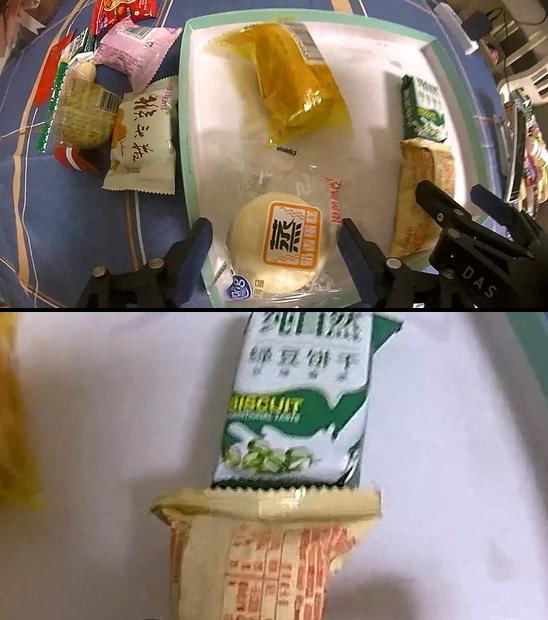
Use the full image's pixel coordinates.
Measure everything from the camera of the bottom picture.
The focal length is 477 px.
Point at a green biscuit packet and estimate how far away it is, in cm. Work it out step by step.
Pixel: (299, 400)
Edges: (233, 384), (367, 414)
Apparent span = sqrt((367 - 233)**2 + (414 - 384)**2) = 137 px
True span ~ 4.1 cm
Distance from the camera = focal length * true span / apparent span = 477 * 4.1 / 137 = 14.3 cm
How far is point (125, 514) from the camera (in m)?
0.154
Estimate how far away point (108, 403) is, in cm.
16.6
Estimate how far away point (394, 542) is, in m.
0.152
